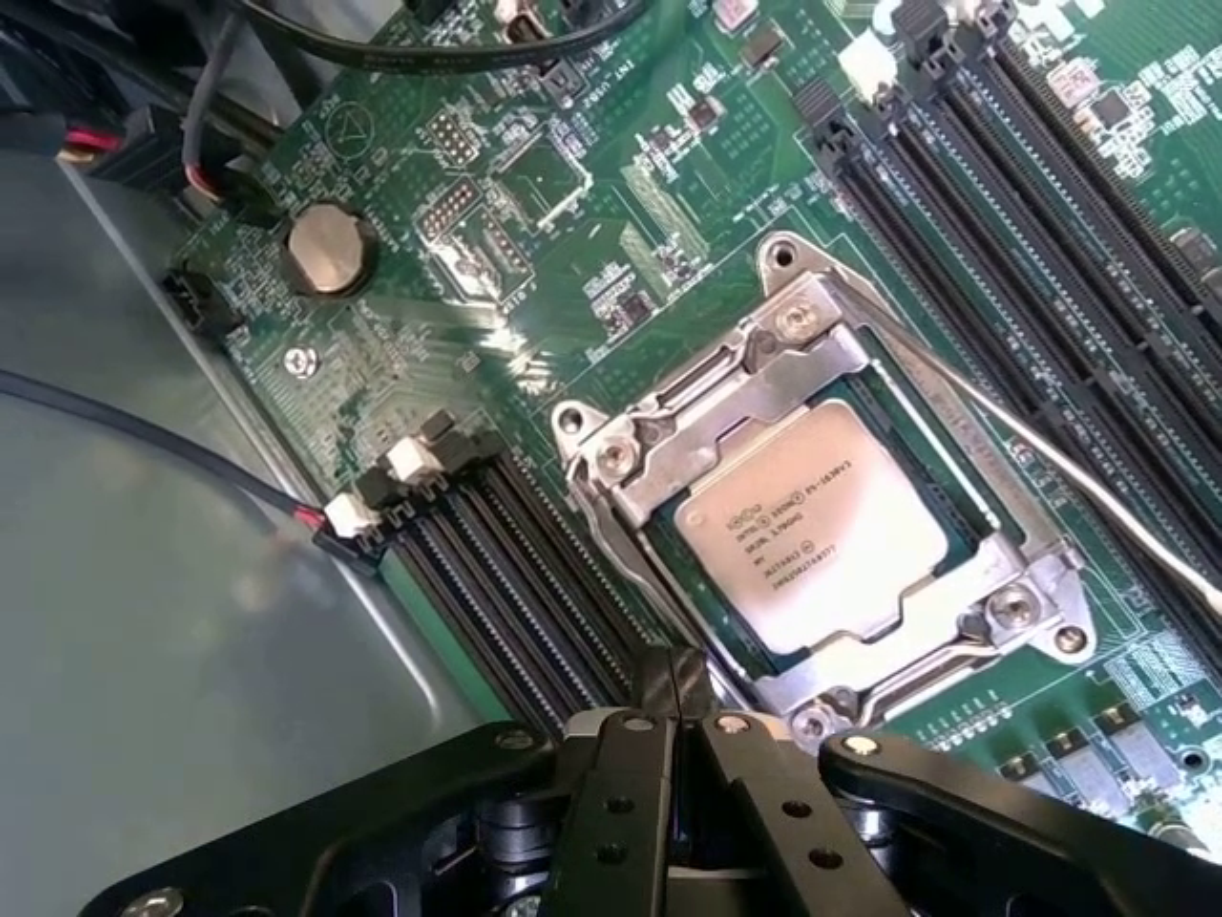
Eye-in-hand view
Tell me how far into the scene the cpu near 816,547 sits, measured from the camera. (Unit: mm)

149 mm.

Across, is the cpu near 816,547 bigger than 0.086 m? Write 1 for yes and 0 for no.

0

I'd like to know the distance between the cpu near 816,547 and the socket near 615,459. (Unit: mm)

45 mm.

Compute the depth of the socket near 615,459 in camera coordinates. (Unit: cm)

16.0 cm.

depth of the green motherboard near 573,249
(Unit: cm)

16.2 cm.

